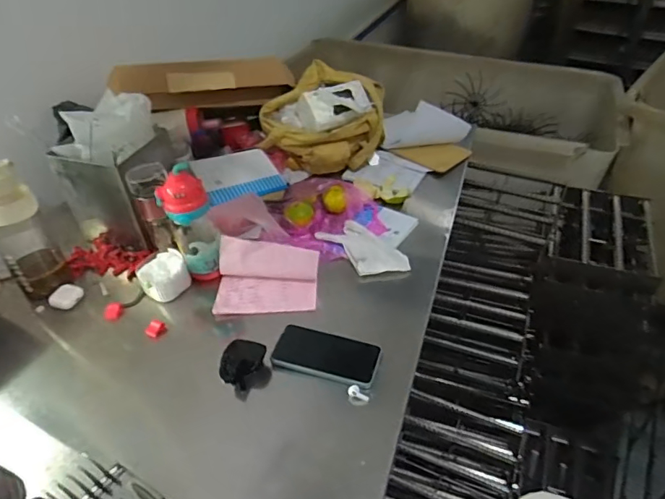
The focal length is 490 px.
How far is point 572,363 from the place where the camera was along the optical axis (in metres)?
1.319

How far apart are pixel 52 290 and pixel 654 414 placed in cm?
149.2

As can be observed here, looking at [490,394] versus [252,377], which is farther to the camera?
[490,394]

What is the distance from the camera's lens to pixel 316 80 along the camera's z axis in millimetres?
1164

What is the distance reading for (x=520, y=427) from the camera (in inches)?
47.20

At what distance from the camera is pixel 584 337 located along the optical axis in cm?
126.3

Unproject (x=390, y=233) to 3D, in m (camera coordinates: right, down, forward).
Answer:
(0.115, -0.031, 0.959)

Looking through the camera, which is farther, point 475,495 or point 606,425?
point 606,425

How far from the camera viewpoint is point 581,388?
4.433 feet

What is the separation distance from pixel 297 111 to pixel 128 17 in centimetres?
46.2

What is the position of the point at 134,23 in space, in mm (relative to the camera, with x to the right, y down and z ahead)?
(-471, -539, 1200)

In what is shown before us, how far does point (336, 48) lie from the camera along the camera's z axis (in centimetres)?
208.7

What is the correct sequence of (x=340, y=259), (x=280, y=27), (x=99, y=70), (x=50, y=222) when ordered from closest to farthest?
(x=340, y=259)
(x=50, y=222)
(x=99, y=70)
(x=280, y=27)

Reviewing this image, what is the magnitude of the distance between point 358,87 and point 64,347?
790 millimetres

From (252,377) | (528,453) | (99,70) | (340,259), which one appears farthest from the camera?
(528,453)

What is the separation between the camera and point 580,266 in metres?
1.108

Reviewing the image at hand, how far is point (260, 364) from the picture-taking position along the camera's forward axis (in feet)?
2.457

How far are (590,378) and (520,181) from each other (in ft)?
1.947

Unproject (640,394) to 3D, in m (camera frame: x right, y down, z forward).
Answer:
(0.850, 0.401, 1.300)

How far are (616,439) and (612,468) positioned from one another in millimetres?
86

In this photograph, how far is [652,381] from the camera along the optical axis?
1.377 m

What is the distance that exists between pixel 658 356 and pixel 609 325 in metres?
0.187
